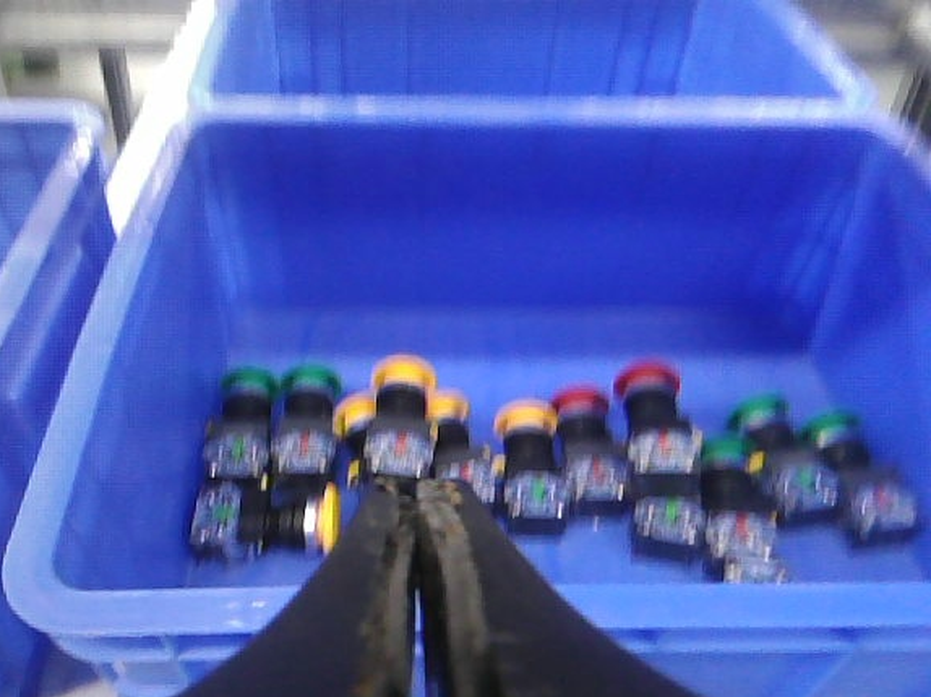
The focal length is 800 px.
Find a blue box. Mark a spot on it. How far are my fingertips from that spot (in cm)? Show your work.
Where the fingertips would meet: pixel (410, 582), depth ≈ 11.6 cm
Blue box: pixel (414, 49), depth ≈ 74.4 cm
Forward = object depth − fingertip depth = 74.4 − 11.6 = 62.8 cm
Right of the fingertips ≈ 0.1 cm
Down from the fingertips ≈ -31.7 cm
Straight-line distance = √(forward² + right² + down²) = √(62.8² + 0.1² + (-31.7)²) = 70.3 cm
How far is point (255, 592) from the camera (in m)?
0.252
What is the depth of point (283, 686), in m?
0.064
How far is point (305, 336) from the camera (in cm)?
55.3
